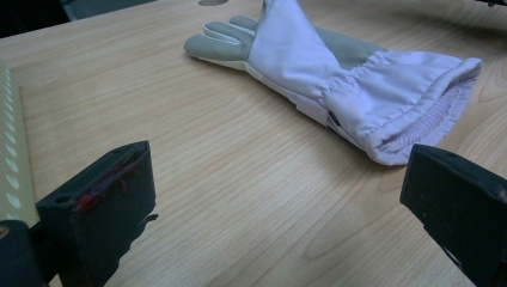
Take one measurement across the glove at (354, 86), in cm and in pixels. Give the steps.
Physical size: about 23.5 cm
Endpoints: (194, 35), (457, 120)
Size in pixels = sqrt((457 - 194)^2 + (120 - 35)^2) = 276 px
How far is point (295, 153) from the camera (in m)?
0.170
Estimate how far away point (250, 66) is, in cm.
22.2
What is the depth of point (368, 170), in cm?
15.6
